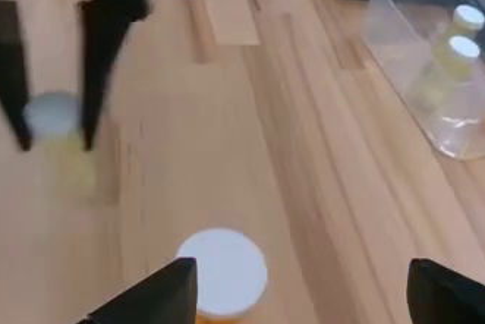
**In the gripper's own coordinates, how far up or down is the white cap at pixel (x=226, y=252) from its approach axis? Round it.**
Down 0.05m.

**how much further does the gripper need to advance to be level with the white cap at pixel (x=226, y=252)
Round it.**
0.12m.

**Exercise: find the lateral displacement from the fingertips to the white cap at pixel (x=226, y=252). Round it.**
Left 0.03m.

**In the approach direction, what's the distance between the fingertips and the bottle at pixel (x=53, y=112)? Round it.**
0.14m.

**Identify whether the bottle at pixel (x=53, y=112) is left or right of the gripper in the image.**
Left.

